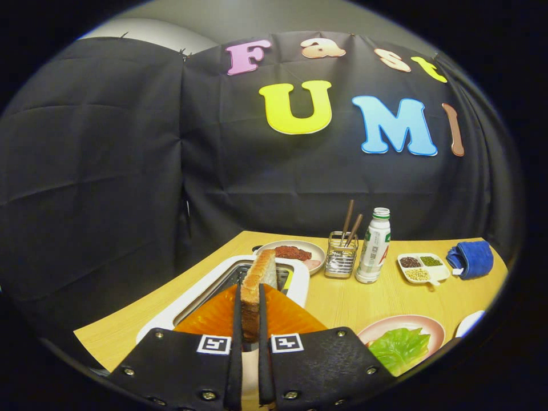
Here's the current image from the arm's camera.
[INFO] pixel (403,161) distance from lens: 59.6 cm
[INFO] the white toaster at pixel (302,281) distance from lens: 18.7 cm
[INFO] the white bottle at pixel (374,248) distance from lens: 35.6 cm
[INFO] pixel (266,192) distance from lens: 78.1 cm
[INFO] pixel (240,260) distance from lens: 24.6 cm
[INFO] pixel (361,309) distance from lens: 29.5 cm
